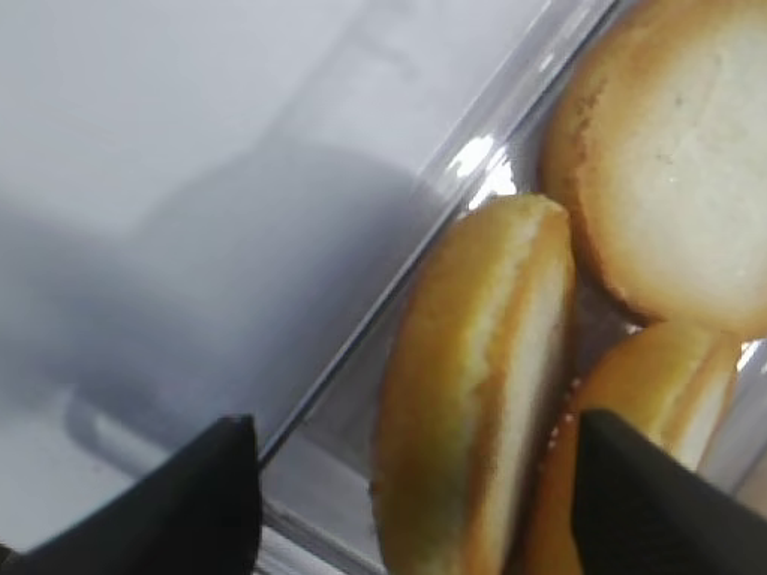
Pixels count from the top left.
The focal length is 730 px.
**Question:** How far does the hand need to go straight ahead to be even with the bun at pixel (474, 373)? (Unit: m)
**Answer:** 0.008

